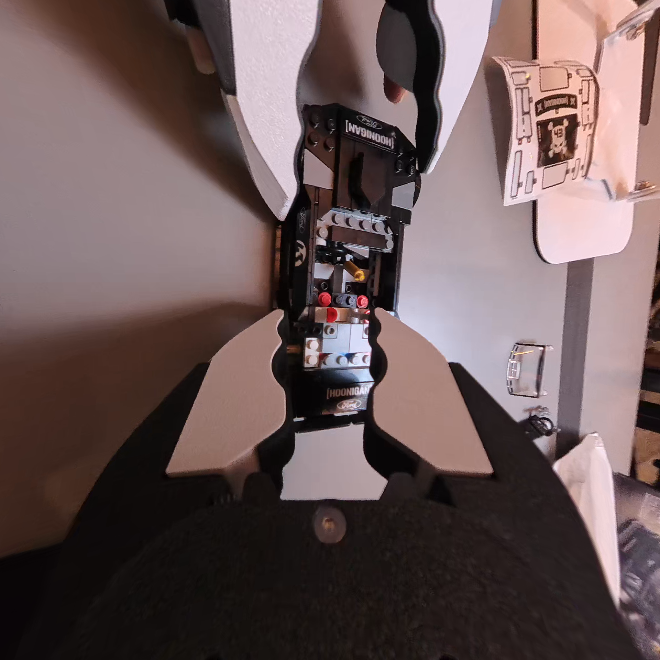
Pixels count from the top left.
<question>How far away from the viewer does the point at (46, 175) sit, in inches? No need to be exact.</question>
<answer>Roughly 4 in from the viewpoint.</answer>
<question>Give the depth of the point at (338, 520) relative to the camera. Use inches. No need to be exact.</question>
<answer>Maybe 2 in.</answer>
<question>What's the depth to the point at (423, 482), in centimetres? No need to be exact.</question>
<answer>Depth: 6 cm.</answer>
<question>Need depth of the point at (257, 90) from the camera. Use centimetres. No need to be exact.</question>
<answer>9 cm from the camera.</answer>
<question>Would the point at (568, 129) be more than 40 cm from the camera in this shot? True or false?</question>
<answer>False</answer>
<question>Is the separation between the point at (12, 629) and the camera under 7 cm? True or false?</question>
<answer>False</answer>
